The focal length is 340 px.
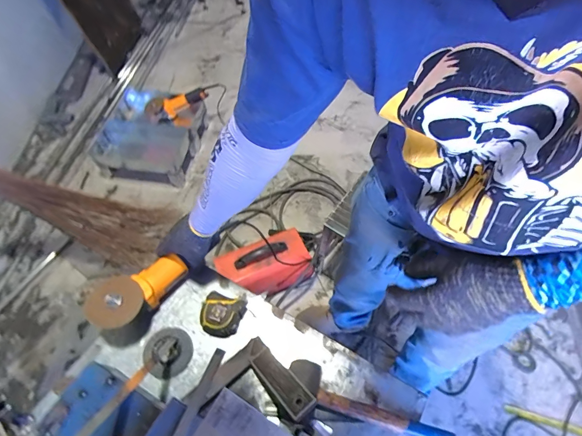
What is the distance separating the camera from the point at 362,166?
1616 mm

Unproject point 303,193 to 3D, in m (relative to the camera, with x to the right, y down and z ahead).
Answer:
(0.058, -0.110, 1.531)

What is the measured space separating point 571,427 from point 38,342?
5.731 feet

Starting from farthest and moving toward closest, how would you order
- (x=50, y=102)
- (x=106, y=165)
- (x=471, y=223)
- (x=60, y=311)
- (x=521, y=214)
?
(x=50, y=102), (x=106, y=165), (x=60, y=311), (x=471, y=223), (x=521, y=214)

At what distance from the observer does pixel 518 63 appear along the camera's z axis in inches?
8.21

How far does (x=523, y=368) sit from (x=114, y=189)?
1.75 m

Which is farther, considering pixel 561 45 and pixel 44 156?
pixel 44 156

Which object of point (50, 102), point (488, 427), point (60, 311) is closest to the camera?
point (488, 427)

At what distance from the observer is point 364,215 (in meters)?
0.62

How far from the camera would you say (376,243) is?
0.62m

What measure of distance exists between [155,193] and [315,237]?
0.71 meters

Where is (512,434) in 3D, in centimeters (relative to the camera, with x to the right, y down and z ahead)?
(68.7, 67.2, 105.4)

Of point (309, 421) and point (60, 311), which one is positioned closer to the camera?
point (309, 421)

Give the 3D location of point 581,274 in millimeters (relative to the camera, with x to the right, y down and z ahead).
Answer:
(281, 55, 329)

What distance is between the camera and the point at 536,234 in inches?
12.28

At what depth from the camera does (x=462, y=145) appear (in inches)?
11.57

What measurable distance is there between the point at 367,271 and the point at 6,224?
148.2 centimetres

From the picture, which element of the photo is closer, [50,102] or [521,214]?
[521,214]

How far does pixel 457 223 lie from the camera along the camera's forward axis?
13.88 inches

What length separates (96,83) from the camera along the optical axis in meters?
2.03

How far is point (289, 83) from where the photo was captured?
32.7cm

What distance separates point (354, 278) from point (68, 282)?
115.0cm

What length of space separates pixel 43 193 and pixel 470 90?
125.1 centimetres
